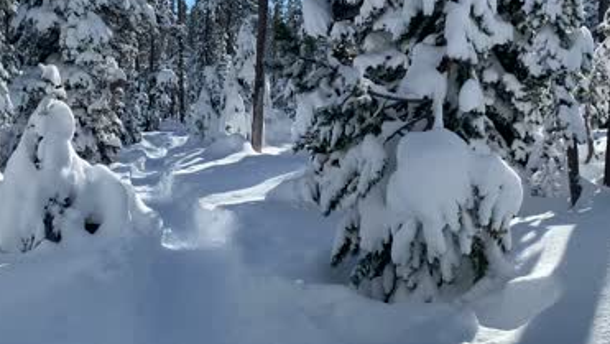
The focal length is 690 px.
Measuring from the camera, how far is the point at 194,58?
63.7 meters

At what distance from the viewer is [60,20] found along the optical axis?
18.7 meters

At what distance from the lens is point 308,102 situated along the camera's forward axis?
594 inches

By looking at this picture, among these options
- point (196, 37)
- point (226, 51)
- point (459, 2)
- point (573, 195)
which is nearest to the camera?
point (459, 2)

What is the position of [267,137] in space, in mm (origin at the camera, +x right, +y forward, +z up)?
(-2060, 37401, 1880)

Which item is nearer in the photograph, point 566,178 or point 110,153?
point 566,178

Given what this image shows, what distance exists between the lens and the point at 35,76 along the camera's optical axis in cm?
1849

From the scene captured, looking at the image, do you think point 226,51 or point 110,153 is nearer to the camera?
point 110,153

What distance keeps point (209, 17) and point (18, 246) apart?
151 ft

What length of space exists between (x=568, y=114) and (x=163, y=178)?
11.9 metres

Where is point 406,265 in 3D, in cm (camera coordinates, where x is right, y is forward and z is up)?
(99, 688, -91)

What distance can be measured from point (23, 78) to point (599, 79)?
14562 mm

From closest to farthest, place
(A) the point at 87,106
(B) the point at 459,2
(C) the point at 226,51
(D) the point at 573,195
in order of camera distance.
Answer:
(B) the point at 459,2 → (D) the point at 573,195 → (A) the point at 87,106 → (C) the point at 226,51

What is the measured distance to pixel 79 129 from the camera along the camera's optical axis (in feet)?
62.2

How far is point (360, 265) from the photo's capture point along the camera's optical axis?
7296 millimetres

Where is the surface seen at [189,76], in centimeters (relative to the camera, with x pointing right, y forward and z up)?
(-1101, 6544, 912)

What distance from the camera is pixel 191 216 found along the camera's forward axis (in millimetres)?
13528

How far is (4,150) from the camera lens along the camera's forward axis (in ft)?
62.5

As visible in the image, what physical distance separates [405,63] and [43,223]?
5737 millimetres

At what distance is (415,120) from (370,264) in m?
1.60

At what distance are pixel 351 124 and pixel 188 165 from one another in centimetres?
1650

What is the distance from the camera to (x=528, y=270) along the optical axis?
6908 millimetres

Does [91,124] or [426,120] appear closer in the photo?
[426,120]
